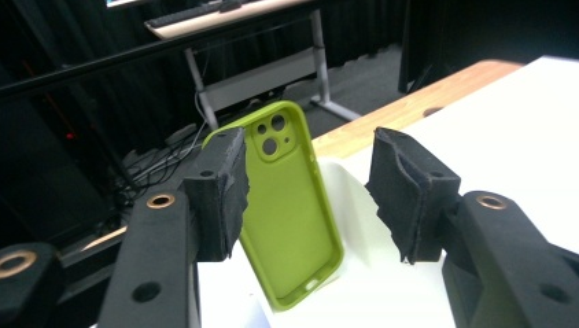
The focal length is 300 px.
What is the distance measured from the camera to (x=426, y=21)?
1337mm

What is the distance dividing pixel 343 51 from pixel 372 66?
264mm

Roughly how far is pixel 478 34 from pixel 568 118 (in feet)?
3.69

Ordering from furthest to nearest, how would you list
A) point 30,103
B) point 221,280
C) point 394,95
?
point 394,95
point 30,103
point 221,280

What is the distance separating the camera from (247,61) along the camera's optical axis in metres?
1.97

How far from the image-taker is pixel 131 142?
1856 mm

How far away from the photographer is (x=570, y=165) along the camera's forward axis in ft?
1.04

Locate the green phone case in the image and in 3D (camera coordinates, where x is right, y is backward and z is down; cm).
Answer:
(290, 210), at (0.1, -23.1, 3.6)

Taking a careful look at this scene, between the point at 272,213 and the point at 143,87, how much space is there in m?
1.85

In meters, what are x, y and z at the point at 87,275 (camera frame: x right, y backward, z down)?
(-0.047, -0.069, 0.026)

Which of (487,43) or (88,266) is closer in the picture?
(88,266)

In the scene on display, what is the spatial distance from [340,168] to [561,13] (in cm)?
124.8

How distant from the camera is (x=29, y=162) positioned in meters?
1.07

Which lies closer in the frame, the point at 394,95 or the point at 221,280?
the point at 221,280

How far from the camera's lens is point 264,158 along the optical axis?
0.692 ft

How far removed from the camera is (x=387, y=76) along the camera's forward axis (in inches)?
86.54

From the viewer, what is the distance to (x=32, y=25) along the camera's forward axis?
1383mm

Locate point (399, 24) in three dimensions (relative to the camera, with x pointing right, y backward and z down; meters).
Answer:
(0.946, -2.534, -1.199)
